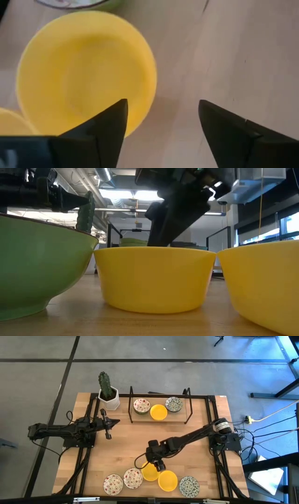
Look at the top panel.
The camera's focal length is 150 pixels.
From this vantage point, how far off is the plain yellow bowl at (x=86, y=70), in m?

~0.138 metres

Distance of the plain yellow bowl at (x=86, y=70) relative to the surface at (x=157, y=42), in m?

~0.070 metres

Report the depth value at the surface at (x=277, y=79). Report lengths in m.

~0.139 metres

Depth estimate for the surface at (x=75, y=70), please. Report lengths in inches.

~5.4 inches

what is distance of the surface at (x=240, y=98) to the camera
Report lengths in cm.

~13.7 centimetres

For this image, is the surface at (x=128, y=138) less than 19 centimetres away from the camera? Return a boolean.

true

